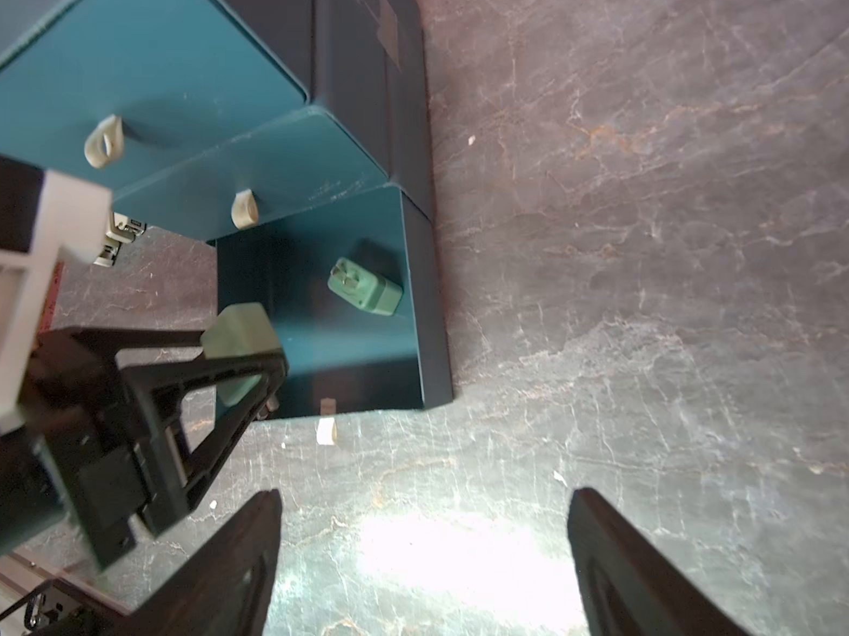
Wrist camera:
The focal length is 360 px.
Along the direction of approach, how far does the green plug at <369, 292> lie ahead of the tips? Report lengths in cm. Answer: 17.7 cm
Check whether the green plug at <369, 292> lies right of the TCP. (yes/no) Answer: no
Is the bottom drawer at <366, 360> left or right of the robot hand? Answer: left
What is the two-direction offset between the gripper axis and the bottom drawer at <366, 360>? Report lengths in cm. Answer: left 4.7 cm and down 8.9 cm
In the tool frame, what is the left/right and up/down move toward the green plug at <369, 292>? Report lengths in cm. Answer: left 3.8 cm and down 2.2 cm
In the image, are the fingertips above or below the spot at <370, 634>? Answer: above
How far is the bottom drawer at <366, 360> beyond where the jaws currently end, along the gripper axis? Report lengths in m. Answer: 0.195 m
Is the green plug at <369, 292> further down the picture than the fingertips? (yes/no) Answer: no
